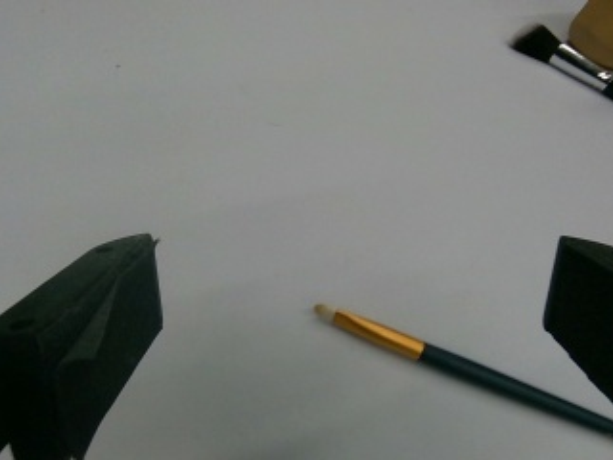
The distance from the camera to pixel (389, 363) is 0.159 meters.
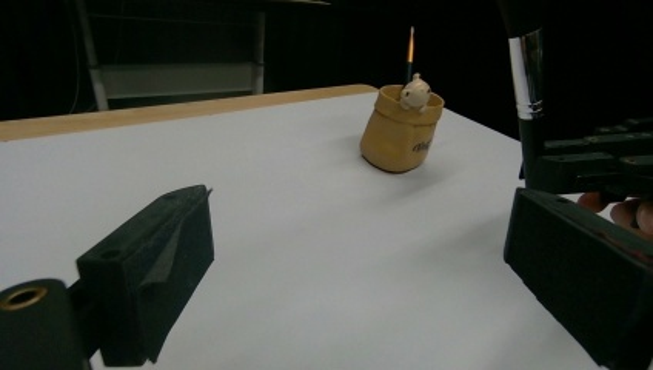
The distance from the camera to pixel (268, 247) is 0.255 meters.
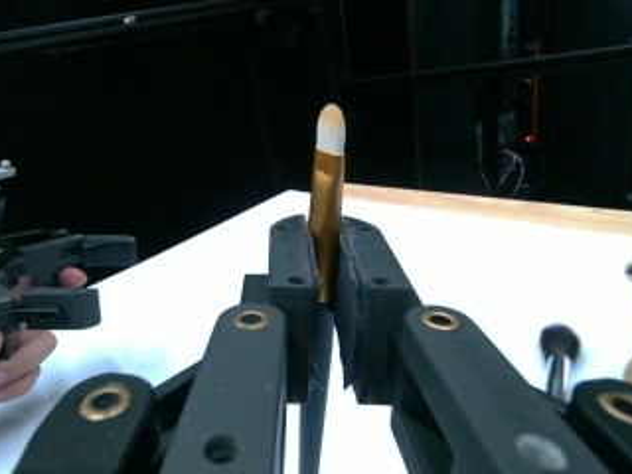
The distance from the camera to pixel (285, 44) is 1.431 meters.
